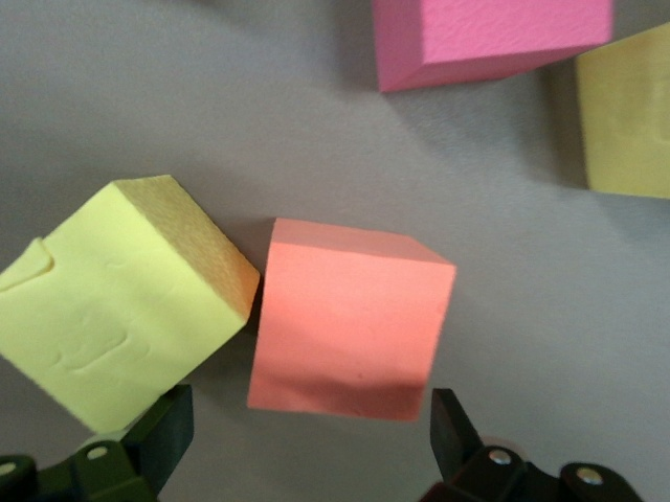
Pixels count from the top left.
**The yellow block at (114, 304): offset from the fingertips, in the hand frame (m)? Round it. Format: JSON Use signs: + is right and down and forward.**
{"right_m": -0.05, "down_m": -0.05, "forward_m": -0.04}

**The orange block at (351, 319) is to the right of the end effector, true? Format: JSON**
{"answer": true}

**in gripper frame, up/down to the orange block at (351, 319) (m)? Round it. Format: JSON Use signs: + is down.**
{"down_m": -0.04}

